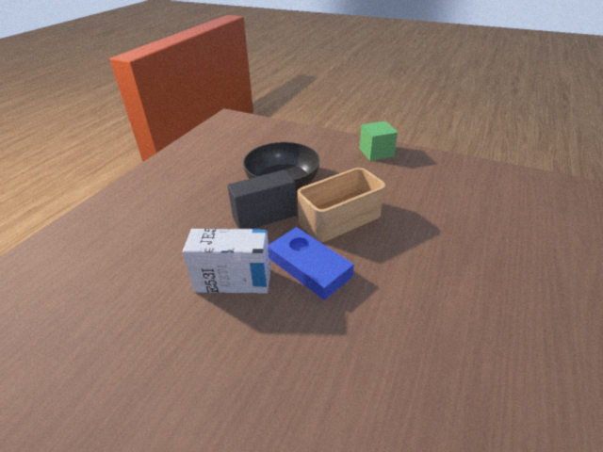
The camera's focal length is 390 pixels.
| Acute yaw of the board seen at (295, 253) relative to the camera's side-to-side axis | 45° |
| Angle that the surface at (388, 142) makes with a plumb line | 0° |
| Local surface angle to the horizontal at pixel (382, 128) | 0° |
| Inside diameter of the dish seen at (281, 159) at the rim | 0.093 meters |
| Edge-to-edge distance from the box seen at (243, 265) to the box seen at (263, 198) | 0.055 meters |
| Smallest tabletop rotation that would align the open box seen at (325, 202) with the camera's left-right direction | 32° |
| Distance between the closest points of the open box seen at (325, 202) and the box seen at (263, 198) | 0.006 meters |
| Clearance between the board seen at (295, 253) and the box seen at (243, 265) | 0.009 meters |
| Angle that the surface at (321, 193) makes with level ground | 90° |
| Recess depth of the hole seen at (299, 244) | 0.007 meters |
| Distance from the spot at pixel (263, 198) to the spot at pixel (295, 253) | 0.075 meters |
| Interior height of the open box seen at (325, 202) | 0.038 meters |
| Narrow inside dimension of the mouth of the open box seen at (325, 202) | 0.042 meters |
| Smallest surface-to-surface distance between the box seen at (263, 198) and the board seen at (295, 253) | 0.036 meters |
